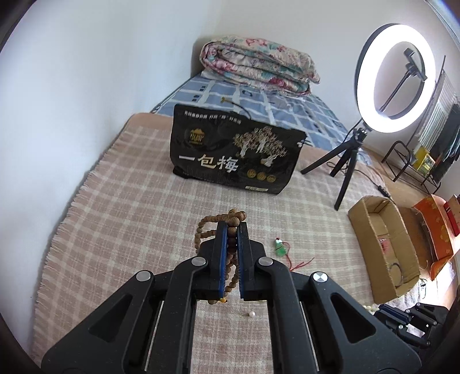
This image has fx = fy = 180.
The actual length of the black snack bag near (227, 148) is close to 0.234 metres.
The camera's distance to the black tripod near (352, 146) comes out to 0.329 metres.
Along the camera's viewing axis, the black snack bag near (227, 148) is 0.317 metres out.
